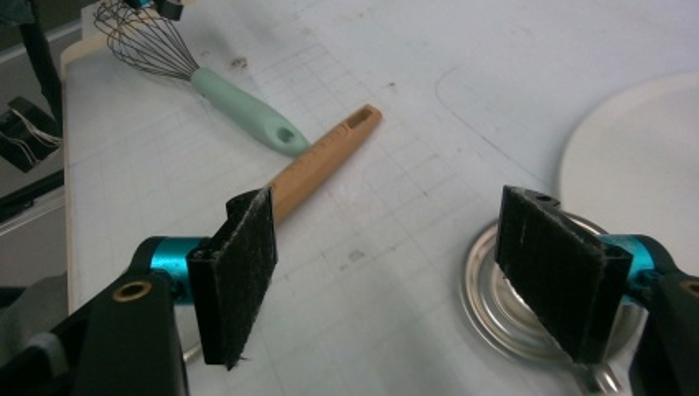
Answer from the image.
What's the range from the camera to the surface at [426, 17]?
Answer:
About 32.6 cm
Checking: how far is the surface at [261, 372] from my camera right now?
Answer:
About 17.5 cm
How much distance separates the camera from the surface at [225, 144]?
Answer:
About 27.7 cm
